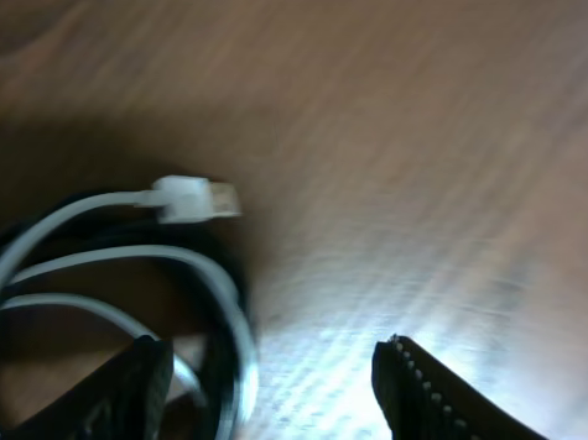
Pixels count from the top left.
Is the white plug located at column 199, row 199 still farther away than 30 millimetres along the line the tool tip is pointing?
Yes.
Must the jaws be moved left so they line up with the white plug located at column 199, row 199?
Yes.
